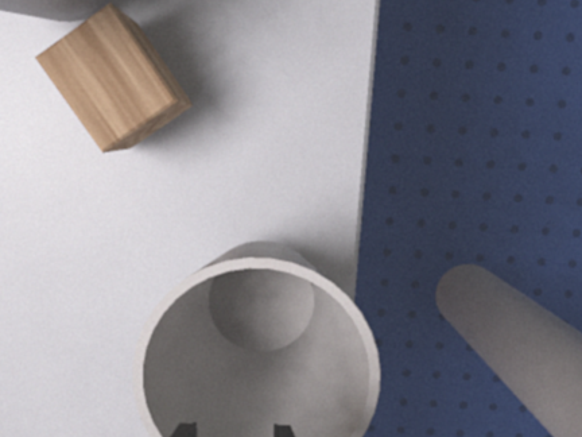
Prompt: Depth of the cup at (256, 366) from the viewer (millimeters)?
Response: 262 mm

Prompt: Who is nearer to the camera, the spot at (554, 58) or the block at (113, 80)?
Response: The block at (113, 80)

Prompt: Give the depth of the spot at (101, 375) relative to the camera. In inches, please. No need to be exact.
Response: 11 in

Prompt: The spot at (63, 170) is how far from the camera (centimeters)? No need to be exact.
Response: 26 cm

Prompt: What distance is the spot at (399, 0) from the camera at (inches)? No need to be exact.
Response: 34 in

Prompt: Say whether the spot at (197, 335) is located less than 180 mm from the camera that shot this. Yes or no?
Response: No

